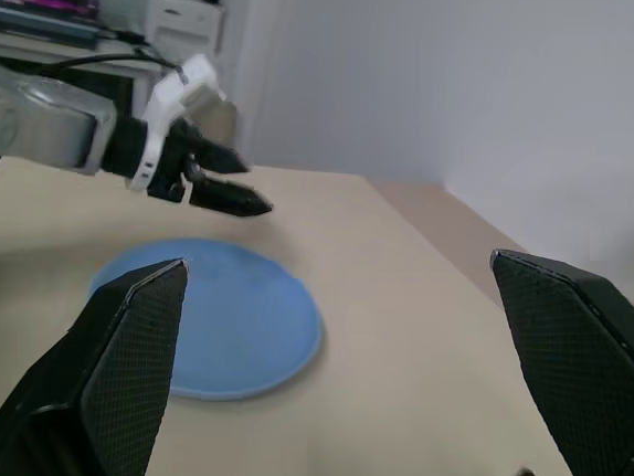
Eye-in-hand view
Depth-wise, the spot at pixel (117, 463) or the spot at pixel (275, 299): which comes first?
That's the spot at pixel (117, 463).
